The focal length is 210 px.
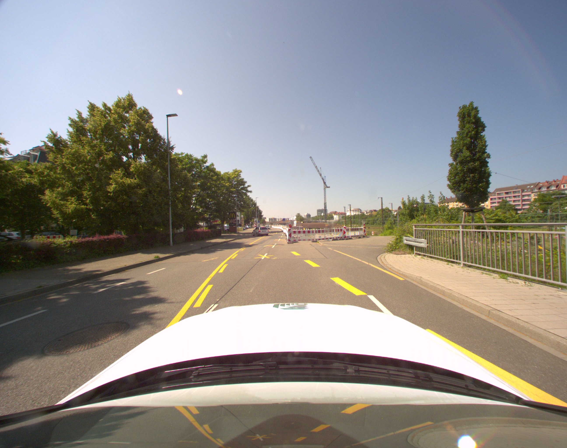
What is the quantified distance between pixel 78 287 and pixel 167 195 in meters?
11.9

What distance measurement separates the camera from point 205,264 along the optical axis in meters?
8.68

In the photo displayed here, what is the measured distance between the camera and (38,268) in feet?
25.7

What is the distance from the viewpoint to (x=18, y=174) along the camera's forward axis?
24.7 ft

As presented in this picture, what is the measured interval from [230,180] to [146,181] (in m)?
30.3

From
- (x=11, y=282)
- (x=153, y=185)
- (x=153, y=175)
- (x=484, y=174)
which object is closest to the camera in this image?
(x=11, y=282)

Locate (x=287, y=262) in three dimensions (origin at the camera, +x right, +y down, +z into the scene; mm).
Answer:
(24, 1537, 8370)

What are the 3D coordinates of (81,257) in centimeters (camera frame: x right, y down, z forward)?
(-939, 155, 968)

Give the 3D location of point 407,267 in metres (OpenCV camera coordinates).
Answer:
(3.80, 1.39, 6.73)

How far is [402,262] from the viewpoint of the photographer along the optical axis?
24.8ft

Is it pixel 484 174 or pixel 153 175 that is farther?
pixel 153 175

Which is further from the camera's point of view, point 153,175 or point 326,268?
point 153,175

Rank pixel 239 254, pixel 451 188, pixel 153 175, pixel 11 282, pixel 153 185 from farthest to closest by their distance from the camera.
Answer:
1. pixel 153 185
2. pixel 153 175
3. pixel 239 254
4. pixel 451 188
5. pixel 11 282

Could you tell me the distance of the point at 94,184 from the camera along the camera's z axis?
13.0m

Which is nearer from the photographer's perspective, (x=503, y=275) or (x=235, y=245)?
(x=503, y=275)

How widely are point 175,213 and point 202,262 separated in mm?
11590

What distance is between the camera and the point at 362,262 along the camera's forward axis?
7913 millimetres

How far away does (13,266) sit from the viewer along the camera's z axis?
7.28m

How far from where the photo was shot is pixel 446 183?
9.13m

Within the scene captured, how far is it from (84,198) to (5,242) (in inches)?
343

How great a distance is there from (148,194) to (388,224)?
40005 mm

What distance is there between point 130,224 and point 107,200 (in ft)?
6.68

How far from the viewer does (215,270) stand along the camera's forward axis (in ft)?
23.7
